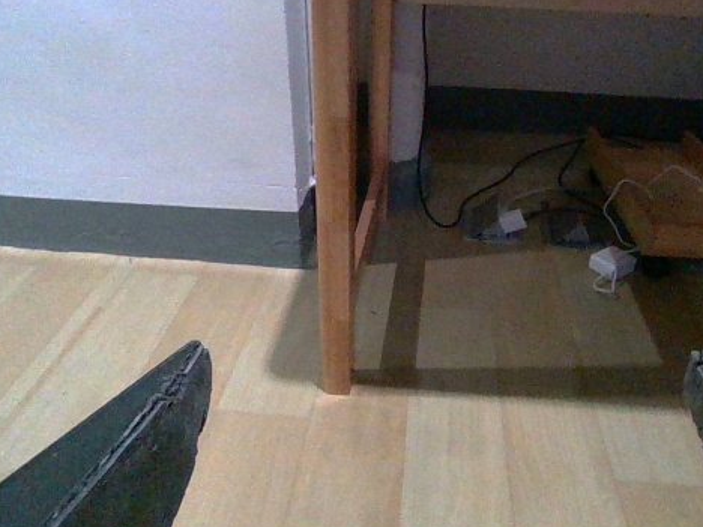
Q: For this image, is the camera closer to point <245, 332> or not, when compared with point <262, 521>? Return a boolean.
A: false
Q: Out of point <406, 51> and point <436, 331>, which one is the farther away?
A: point <406, 51>
Q: I wonder if point <72, 90> is further away from the camera than point <434, 397>. Return a boolean.
A: true
